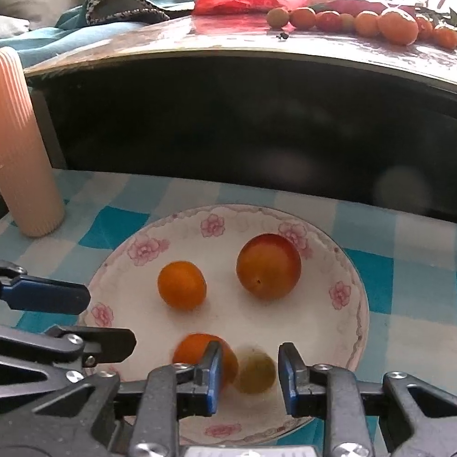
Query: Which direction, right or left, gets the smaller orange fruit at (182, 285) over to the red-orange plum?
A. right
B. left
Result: A
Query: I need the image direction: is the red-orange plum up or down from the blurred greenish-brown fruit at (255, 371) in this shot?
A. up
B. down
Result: A
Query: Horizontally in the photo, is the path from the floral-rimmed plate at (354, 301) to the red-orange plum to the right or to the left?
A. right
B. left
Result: B
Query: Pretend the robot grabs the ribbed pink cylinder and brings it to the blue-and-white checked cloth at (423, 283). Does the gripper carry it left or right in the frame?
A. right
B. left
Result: A
